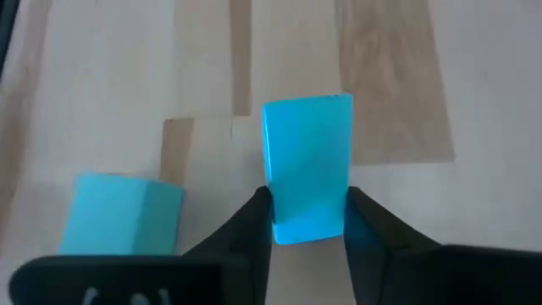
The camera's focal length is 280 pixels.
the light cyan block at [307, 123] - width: 2.8 cm
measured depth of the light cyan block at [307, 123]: 8.9 cm
